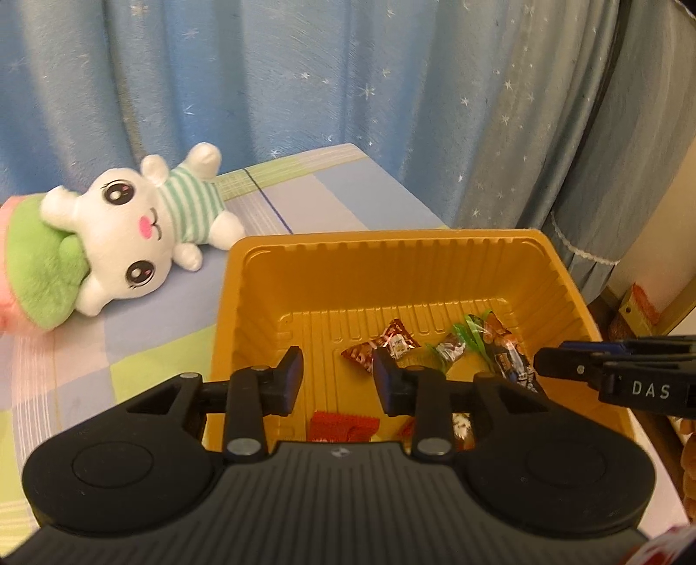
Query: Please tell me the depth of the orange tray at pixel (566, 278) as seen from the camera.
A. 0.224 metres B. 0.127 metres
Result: A
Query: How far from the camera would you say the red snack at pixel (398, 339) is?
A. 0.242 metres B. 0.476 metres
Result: A
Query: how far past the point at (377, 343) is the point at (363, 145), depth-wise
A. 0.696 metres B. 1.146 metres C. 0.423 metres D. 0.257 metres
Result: C
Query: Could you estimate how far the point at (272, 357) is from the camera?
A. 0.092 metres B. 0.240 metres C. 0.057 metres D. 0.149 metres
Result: B
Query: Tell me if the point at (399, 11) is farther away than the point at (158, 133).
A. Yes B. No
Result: A
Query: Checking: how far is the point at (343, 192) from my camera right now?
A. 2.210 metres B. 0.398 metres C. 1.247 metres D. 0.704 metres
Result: B
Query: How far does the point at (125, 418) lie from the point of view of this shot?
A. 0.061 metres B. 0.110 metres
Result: A
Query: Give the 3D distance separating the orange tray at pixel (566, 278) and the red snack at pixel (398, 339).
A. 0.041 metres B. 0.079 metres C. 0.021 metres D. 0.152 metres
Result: D
